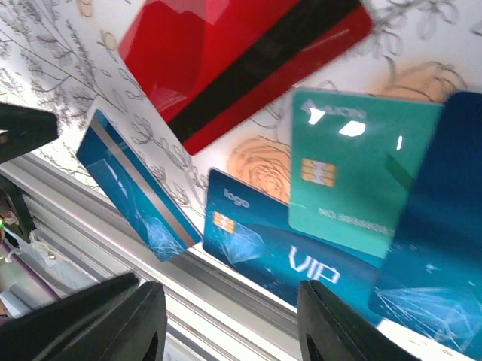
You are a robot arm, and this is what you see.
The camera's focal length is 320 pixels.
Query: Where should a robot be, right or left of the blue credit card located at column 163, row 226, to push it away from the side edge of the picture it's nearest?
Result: left
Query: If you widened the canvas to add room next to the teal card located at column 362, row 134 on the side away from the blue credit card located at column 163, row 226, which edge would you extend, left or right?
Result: right
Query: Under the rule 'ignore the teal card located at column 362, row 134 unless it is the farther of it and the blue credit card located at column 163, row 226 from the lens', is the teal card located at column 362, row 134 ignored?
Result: yes
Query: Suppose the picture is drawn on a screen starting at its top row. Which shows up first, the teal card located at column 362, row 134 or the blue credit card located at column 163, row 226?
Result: the teal card
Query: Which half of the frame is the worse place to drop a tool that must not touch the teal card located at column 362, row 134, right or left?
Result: right
